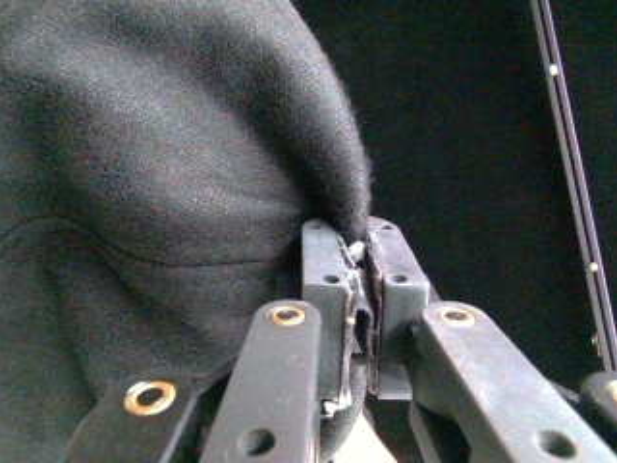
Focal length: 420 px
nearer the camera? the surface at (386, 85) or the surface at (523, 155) the surface at (523, 155)
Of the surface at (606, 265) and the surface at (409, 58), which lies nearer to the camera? the surface at (606, 265)
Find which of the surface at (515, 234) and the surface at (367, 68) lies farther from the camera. the surface at (367, 68)
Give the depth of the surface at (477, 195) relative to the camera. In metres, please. 1.30 m
